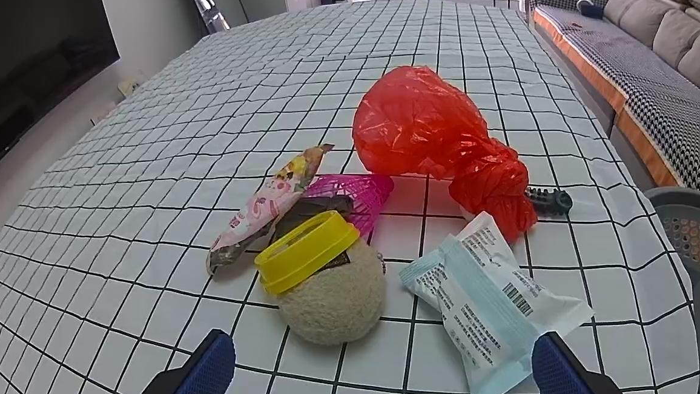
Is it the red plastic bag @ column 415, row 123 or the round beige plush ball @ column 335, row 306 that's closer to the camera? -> the round beige plush ball
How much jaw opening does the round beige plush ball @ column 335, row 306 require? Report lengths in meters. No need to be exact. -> 0.04 m
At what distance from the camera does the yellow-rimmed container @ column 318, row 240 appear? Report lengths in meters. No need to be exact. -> 0.21 m
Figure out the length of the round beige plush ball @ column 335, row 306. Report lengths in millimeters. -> 63 mm
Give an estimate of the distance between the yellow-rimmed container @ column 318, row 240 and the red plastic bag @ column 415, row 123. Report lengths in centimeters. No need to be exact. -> 10 cm
